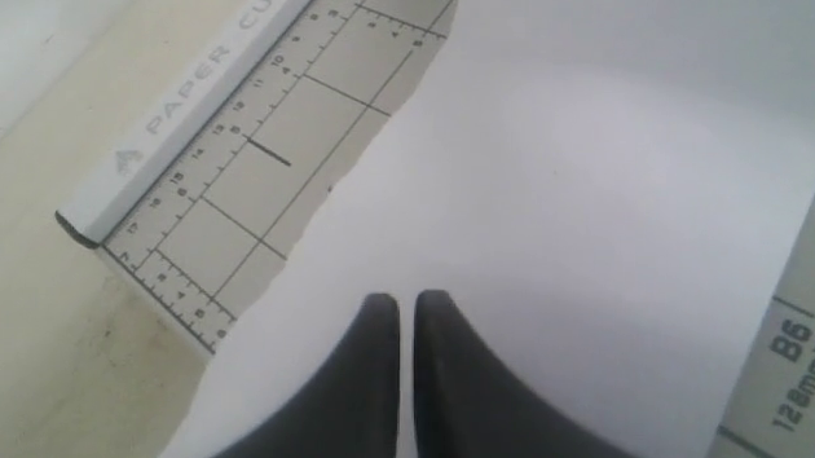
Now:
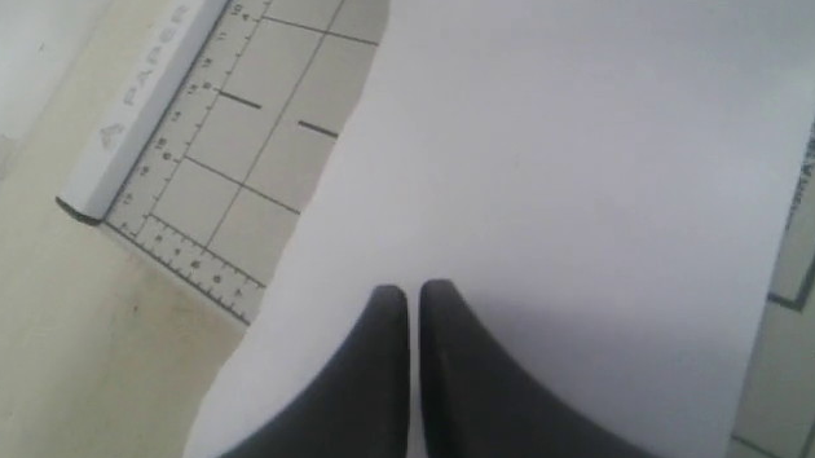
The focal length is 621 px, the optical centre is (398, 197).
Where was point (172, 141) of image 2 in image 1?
[190, 178]
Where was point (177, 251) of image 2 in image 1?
[181, 295]
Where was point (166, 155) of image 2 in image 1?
[181, 191]
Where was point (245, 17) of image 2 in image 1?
[285, 70]
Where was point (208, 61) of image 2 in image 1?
[240, 105]
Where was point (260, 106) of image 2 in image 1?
[290, 164]
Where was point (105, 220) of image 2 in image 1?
[104, 245]
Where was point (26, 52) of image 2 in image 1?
[31, 42]
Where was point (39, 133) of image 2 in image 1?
[28, 127]
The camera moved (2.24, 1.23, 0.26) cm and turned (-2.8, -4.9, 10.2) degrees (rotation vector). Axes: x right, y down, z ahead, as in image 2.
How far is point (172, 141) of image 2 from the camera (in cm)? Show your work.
In image 1: (190, 178)
Lens distortion: small
With the camera's turn undone = (190, 178) rotated by (2.8, 4.9, -10.2) degrees = (244, 180)
Shift in x = 244 - 172 = 72 px
Pixels from centre = 244 - 398 = -154 px
Depth = (focal length · move right - pixels from centre · move ahead) / shift = (621 · 2.24 - (-154) · 0.26) / 72 = (1391.04 - (-40.04)) / 72 = 1431.08 / 72 = 19.9 cm
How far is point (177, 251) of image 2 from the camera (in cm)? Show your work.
In image 1: (181, 295)
Lens distortion: small
With the camera's turn undone = (181, 295) rotated by (2.8, 4.9, -10.2) degrees = (257, 293)
Shift in x = 257 - 177 = 80 px
Pixels from centre = 257 - 398 = -141 px
Depth = (focal length · move right - pixels from centre · move ahead) / shift = (621 · 2.24 - (-141) · 0.26) / 80 = (1391.04 - (-36.66)) / 80 = 1427.7 / 80 = 17.8 cm
